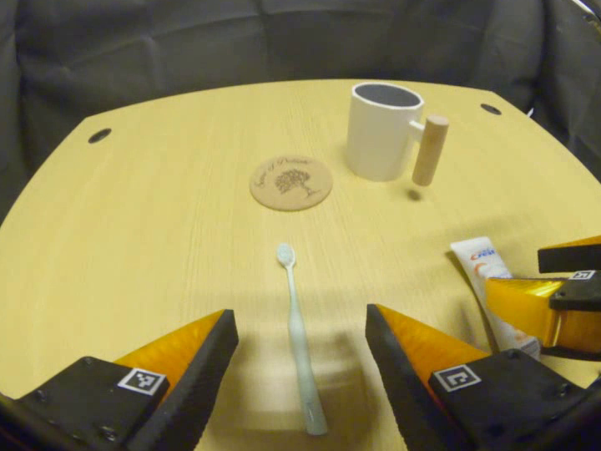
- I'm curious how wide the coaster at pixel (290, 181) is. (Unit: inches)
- 3.8 inches.
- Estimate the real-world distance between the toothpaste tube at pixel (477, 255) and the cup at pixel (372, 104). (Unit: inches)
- 7.8 inches.
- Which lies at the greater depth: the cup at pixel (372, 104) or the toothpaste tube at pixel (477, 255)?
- The cup.
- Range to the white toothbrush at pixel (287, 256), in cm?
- 23.5 centimetres.
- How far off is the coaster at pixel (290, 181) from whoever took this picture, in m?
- 0.313 metres.
